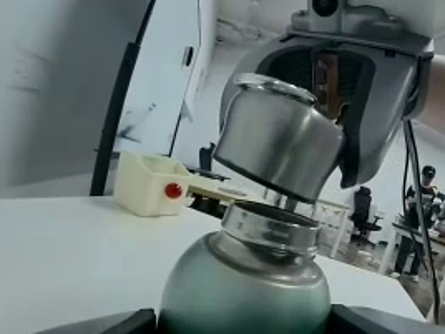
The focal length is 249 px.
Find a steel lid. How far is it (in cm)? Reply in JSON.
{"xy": [279, 136], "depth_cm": 8.3}
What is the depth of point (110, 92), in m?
1.225
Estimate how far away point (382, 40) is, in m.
0.127
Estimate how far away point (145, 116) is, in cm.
74.6
